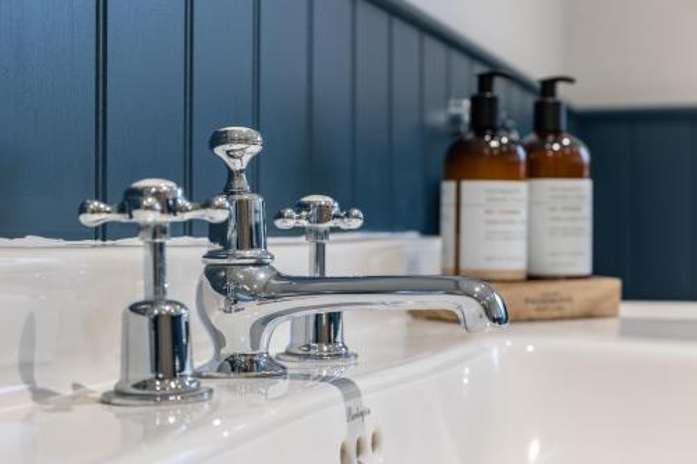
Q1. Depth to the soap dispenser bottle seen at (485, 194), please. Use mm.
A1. 1337

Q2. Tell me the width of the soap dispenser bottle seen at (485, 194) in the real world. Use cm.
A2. 7.0

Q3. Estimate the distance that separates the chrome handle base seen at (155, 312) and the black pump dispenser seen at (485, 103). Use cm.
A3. 53.7

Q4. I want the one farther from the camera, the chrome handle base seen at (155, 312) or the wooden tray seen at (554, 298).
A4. wooden tray

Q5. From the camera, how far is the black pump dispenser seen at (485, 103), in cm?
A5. 135.7

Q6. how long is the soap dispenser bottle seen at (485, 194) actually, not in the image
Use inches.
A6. 6.8

